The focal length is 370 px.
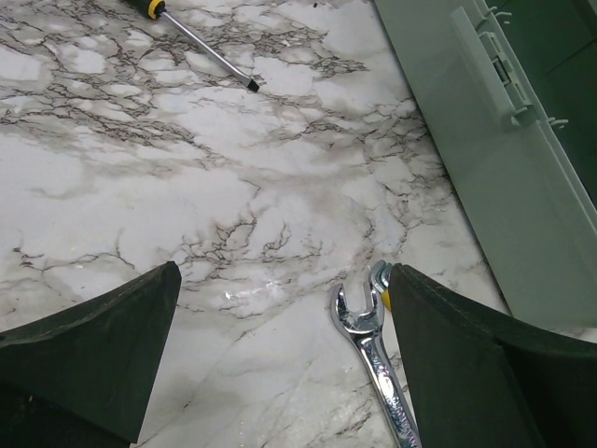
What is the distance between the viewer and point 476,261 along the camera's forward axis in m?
0.345

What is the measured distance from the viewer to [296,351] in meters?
0.253

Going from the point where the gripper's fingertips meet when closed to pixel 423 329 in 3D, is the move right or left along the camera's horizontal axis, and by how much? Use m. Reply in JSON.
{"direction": "right", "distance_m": 0.043}

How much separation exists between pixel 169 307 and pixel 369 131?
27.0cm

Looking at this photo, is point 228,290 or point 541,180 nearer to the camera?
point 228,290

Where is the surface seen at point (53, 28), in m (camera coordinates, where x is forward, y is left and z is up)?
(0.264, 0.181, 0.146)

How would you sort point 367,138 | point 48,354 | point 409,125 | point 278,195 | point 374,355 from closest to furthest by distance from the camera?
point 48,354
point 374,355
point 278,195
point 367,138
point 409,125

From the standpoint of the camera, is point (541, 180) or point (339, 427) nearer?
point (339, 427)

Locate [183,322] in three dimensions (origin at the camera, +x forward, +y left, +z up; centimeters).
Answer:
(23.2, 7.5, -6.0)

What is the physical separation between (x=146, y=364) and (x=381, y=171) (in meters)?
0.270

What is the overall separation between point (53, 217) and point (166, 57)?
0.506ft

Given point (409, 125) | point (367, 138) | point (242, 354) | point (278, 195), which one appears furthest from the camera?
point (409, 125)

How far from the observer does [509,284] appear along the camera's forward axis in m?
0.323

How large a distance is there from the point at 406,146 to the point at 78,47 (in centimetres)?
28.9

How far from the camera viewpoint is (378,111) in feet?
1.189

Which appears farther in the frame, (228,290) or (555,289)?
(555,289)

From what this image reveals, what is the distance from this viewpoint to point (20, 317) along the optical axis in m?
0.201

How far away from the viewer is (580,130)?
41.7 cm

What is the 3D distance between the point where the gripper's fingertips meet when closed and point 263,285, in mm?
114

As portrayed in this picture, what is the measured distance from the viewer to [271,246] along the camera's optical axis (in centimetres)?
27.2

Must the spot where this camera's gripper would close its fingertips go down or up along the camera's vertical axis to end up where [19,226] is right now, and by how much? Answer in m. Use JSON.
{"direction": "up", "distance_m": 0.020}

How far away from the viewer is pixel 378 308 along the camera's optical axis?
0.919 ft

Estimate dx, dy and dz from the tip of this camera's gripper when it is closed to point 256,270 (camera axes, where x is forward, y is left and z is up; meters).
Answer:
(0.112, 0.025, -0.011)

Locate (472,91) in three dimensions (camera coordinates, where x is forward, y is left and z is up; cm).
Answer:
(31.6, -14.9, 12.0)

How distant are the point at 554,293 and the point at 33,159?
1.271 ft

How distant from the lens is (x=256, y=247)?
26.7 cm

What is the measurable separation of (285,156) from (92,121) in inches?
5.63
